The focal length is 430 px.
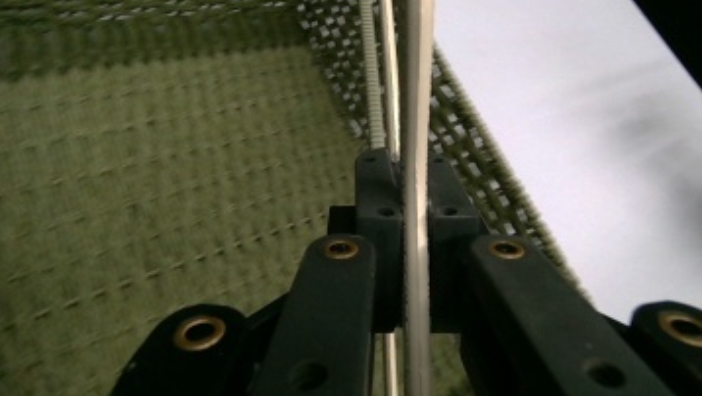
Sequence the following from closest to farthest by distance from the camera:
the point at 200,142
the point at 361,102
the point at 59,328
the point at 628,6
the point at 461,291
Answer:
1. the point at 461,291
2. the point at 59,328
3. the point at 200,142
4. the point at 361,102
5. the point at 628,6

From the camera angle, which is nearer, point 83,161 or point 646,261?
point 83,161

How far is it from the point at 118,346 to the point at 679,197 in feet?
1.979

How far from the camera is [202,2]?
327 millimetres

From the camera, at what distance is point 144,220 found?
266mm

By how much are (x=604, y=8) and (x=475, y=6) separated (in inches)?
11.18

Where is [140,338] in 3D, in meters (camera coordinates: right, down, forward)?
(-0.116, 0.077, 0.242)

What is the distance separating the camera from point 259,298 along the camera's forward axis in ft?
0.890

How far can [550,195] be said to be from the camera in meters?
0.418

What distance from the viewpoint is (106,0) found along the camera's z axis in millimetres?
291

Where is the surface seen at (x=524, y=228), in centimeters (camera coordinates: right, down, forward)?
(9.7, 1.7, 23.3)

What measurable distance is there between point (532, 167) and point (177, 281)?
341 mm

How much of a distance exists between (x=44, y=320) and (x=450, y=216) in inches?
9.36

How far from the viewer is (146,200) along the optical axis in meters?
0.271

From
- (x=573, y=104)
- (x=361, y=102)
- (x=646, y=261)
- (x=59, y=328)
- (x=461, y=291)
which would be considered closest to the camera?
(x=461, y=291)

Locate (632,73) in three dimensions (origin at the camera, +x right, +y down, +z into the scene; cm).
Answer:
(40.4, -17.9, 58.2)

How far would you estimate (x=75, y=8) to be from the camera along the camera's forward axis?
286 mm

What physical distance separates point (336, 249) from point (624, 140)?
55.6 centimetres

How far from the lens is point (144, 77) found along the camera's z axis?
0.301 m

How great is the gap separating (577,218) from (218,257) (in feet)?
1.137

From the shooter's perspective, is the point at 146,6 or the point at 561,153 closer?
the point at 146,6

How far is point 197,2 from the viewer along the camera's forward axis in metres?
0.324
